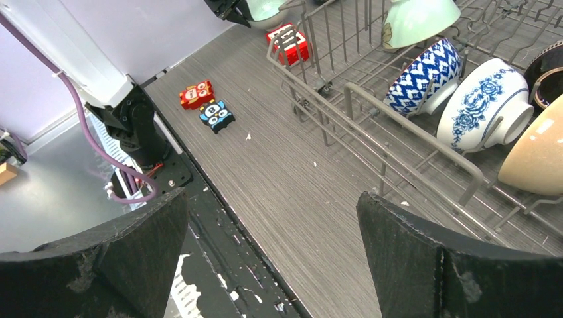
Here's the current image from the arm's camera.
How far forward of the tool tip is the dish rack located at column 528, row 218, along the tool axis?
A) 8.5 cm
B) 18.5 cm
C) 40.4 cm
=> A) 8.5 cm
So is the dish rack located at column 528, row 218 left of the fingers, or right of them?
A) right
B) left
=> A) right
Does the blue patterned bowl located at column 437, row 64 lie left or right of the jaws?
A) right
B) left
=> A) right
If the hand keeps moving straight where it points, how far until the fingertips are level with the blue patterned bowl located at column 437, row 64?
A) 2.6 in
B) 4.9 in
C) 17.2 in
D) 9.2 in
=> D) 9.2 in
